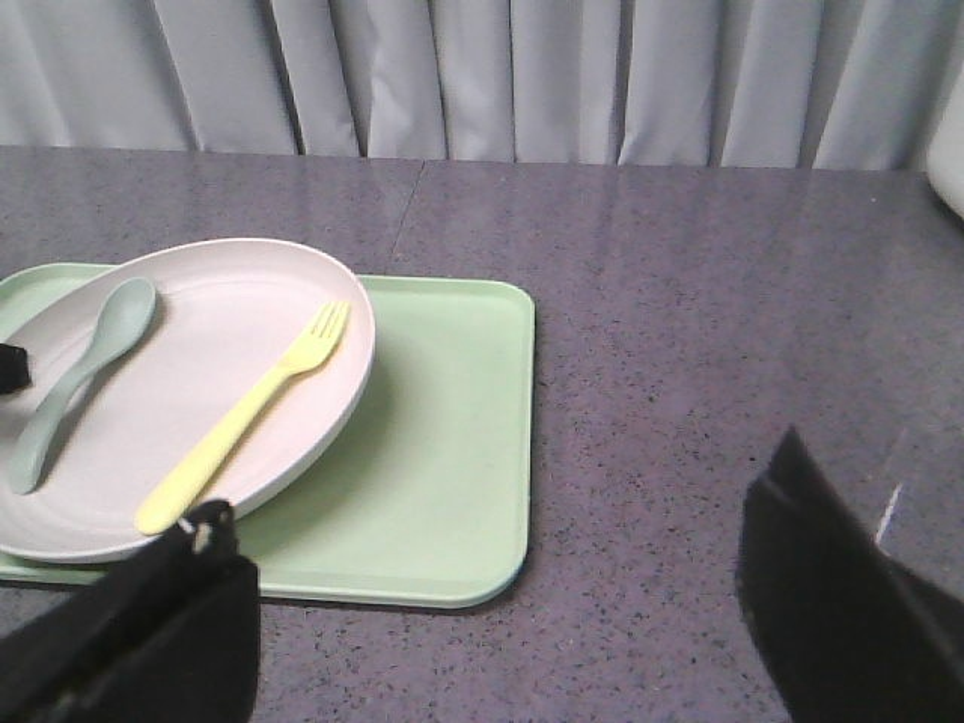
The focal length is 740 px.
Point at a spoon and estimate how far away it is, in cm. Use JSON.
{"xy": [125, 315], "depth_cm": 48.6}
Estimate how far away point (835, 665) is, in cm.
8.8
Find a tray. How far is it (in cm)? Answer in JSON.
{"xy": [410, 515], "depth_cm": 37.0}
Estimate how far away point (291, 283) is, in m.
0.509
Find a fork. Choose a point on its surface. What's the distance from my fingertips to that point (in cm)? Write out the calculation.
Where the fingertips would meet: pixel (496, 547), depth ~ 11.7 cm
Fork: pixel (317, 342), depth ~ 46.9 cm
Ahead = object depth - fingertip depth = 46.9 - 11.7 = 35.2 cm
Right of the fingertips ~ -10.4 cm
Down from the fingertips ~ -3.3 cm
Total distance = sqrt(ahead**2 + right**2 + down**2) = sqrt(35.2**2 + (-10.4)**2 + (-3.3)**2) = 36.9 cm
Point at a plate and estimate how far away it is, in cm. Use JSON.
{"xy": [235, 297], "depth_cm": 51.2}
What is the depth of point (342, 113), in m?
0.748
